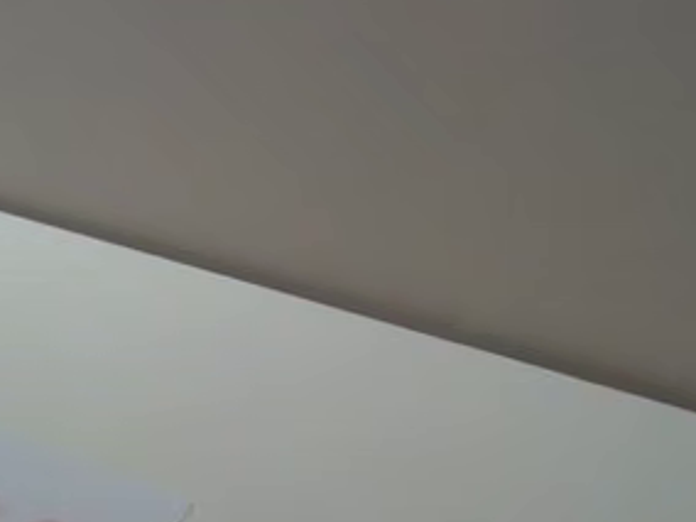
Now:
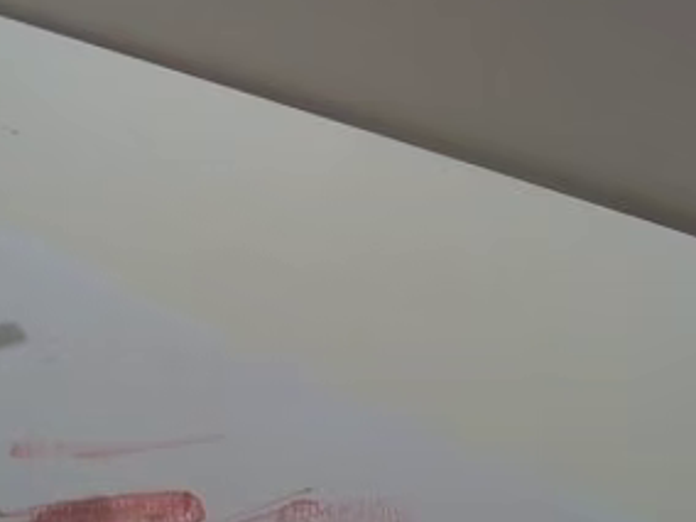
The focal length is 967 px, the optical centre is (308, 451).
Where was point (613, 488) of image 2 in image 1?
[163, 473]
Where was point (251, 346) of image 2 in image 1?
out of view
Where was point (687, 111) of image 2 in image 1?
[253, 188]
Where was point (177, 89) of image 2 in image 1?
out of view
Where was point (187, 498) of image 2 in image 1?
out of view
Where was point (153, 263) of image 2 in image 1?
out of view
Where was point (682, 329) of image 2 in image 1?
[243, 354]
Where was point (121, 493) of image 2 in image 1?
out of view
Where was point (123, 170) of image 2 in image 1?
out of view
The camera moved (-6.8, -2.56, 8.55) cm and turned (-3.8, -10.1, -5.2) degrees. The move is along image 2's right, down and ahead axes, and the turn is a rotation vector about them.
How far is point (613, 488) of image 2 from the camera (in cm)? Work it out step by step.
Match in image 1: (163, 473)
Lens distortion: small
Without the rotation = (163, 473) rotated by (3.8, 10.1, 5.2) degrees = (336, 403)
Parallax in x = 336 - 613 = -277 px
Pixels from centre = 336 - 308 = 28 px
Depth = (focal length × move right - pixels from centre × move ahead) / parallax = (967 × (-6.8) - 28 × 8.55) / (-277) = (-6575.6 - 239.4) / (-277) = -6815 / (-277) = 24.6 cm
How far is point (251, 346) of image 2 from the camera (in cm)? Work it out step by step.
Match in image 1: out of view, so can't triangulate
Depth ≈ 28.5 cm
